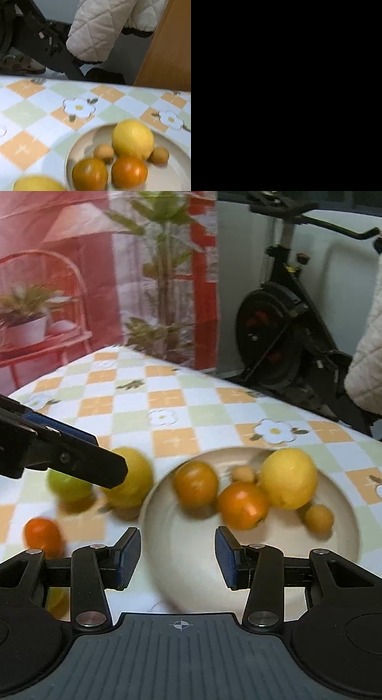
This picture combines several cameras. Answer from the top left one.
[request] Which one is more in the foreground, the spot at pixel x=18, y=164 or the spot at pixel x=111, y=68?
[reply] The spot at pixel x=18, y=164
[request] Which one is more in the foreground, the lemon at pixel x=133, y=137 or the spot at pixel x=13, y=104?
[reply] The lemon at pixel x=133, y=137
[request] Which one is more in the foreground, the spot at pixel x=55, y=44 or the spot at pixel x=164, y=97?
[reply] The spot at pixel x=164, y=97
